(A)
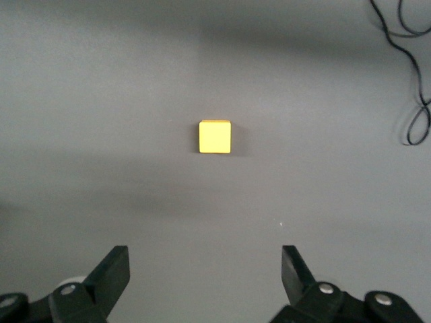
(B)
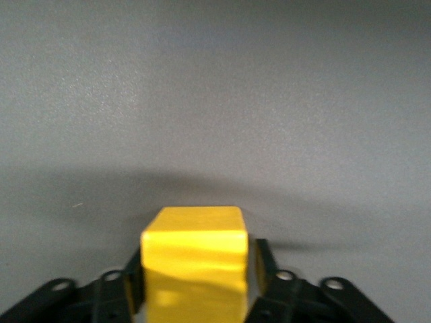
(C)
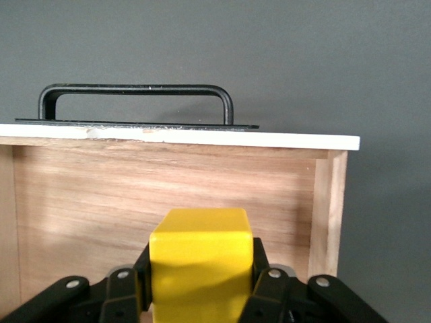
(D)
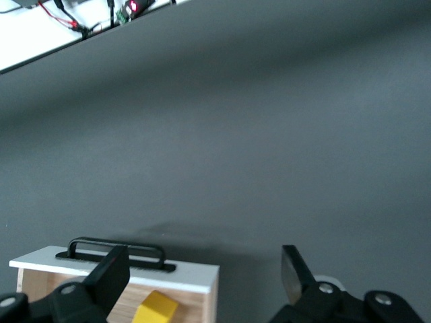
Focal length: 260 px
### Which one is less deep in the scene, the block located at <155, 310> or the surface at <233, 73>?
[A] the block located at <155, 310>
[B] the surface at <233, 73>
A

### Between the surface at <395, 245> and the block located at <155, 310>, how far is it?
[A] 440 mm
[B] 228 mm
A

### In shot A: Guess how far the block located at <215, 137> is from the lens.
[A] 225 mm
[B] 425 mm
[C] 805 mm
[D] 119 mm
B

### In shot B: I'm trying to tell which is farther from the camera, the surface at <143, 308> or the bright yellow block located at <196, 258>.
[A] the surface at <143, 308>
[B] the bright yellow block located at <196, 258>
A

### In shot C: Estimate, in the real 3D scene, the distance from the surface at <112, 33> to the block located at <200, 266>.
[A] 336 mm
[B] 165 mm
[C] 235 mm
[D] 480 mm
A

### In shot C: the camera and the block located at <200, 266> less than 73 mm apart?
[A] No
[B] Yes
A

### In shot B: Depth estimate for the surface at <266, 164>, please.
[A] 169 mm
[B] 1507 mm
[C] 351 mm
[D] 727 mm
A

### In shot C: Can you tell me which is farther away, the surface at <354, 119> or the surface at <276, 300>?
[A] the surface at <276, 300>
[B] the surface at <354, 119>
B

